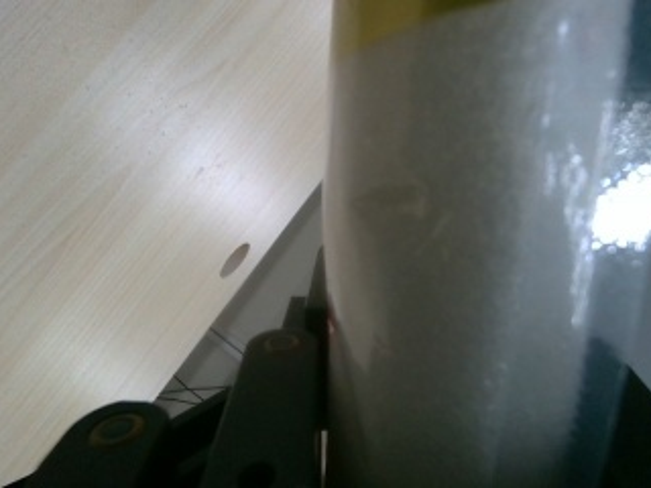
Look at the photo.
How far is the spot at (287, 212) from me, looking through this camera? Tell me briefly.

23.2 inches, roughly.

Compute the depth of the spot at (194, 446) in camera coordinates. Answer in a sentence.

It's about 2.8 inches away.

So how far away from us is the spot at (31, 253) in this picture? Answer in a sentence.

I'd say 9.5 inches.

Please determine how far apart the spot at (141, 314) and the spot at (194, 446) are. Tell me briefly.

About 14.0 inches, straight-line.

